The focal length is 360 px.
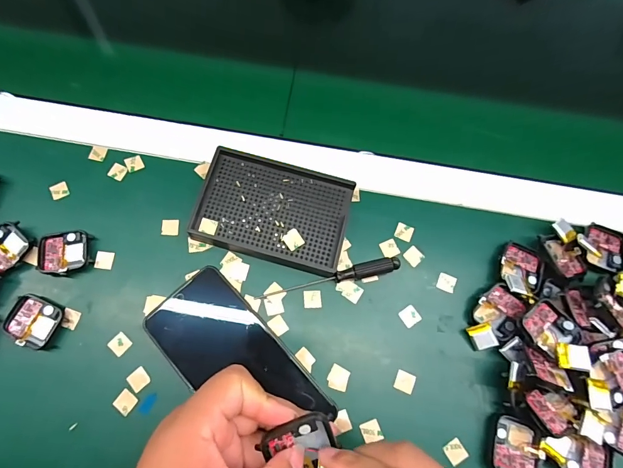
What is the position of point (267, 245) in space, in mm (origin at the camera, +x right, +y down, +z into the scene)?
(-41, 10, 322)

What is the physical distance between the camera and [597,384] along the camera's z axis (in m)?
0.296

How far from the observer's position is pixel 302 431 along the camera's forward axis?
0.712 ft

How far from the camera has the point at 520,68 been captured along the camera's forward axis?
1144mm

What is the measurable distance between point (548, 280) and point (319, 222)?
0.697ft

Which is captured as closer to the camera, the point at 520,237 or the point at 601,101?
the point at 520,237

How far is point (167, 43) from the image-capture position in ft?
2.796

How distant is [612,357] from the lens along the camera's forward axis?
0.306 m

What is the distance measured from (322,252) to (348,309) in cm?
5.5

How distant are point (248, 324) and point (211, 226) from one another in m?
0.094

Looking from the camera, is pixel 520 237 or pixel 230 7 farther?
pixel 230 7

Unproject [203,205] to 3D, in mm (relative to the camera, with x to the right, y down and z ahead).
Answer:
(-101, -26, 323)

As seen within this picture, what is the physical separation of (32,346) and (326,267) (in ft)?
0.836

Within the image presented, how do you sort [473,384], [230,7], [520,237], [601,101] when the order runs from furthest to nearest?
[601,101]
[230,7]
[520,237]
[473,384]

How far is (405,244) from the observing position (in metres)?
0.353

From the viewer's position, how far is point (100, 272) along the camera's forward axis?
30.9 cm

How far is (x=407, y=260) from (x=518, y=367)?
0.118 meters

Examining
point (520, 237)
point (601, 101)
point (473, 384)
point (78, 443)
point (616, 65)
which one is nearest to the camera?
point (78, 443)

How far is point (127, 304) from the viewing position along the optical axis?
30.1 cm

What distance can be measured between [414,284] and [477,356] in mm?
79

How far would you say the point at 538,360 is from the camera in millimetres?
310

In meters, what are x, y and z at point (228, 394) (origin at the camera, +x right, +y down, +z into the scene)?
(-0.048, 0.090, 0.199)

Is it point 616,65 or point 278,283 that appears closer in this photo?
point 278,283
